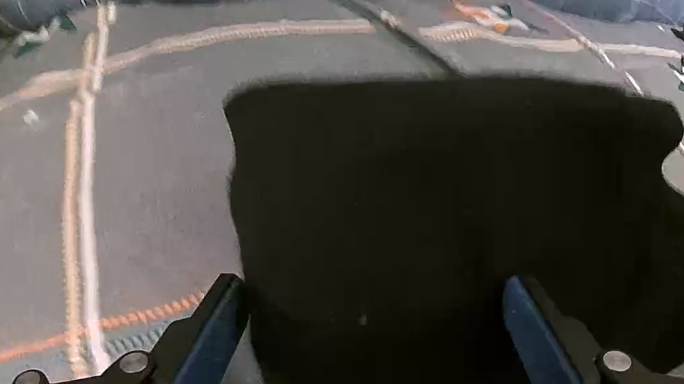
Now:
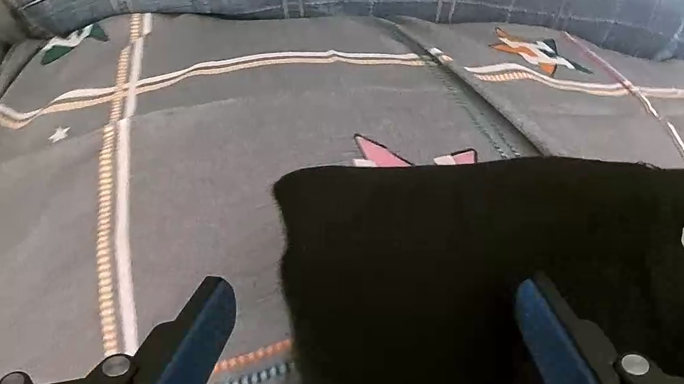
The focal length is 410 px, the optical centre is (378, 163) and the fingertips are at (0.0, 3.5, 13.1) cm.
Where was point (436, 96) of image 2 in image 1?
[389, 57]
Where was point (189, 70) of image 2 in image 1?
[151, 47]
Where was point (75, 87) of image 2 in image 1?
[43, 71]
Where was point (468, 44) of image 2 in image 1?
[422, 11]
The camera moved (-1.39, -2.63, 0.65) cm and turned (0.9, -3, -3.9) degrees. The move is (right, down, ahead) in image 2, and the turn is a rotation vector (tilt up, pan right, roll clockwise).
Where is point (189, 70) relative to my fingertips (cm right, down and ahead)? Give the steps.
Match in image 1: (151, 47)
Lens distortion: too large to triangulate
Estimated depth ~ 27.3 cm
Right of the camera ~ -13.8 cm
Down from the camera ~ -6.8 cm
Offset = (right, down, depth) - fingertips = (-13.8, -6.8, 27.3) - (0.0, 3.5, 13.1) = (-13.8, -10.3, 14.2) cm
Between the fingers? no
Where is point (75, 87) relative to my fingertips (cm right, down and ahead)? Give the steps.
Match in image 1: (43, 71)
Lens distortion: too large to triangulate
Estimated depth ~ 24.0 cm
Right of the camera ~ -22.6 cm
Down from the camera ~ -5.7 cm
Offset = (right, down, depth) - fingertips = (-22.6, -5.7, 24.0) - (0.0, 3.5, 13.1) = (-22.6, -9.2, 10.9) cm
Between the fingers? no
